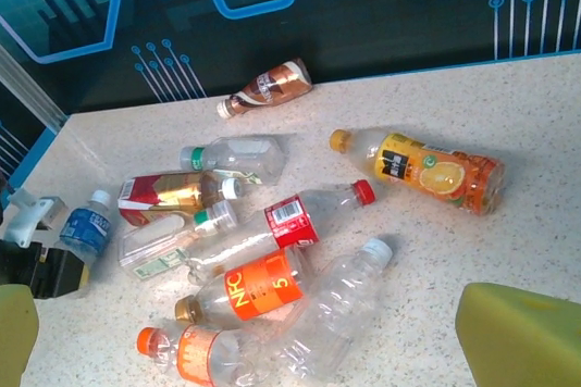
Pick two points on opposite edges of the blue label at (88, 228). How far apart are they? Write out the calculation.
Actual size ≈ 4.7 cm
Opposite edges: (81, 243), (96, 213)
Apparent size = sqrt((96 - 81)^2 + (243 - 213)^2) = 34 px
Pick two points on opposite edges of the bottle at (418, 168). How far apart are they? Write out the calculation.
Actual size ≈ 20.5 cm
Opposite edges: (331, 146), (502, 190)
Apparent size = sqrt((502 - 331)^2 + (190 - 146)^2) = 177 px
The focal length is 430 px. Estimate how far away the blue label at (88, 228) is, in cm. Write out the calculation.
Distance from the camera = focal length * actual size / apparent size = 430 * 4.7 / 34 = 59.4 cm
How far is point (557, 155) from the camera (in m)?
0.476
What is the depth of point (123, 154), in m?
0.816
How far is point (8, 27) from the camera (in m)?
0.866
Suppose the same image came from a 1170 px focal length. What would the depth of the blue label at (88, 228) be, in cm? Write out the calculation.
Distance from the camera = focal length * actual size / apparent size = 1170 * 4.7 / 34 = 161.7 cm
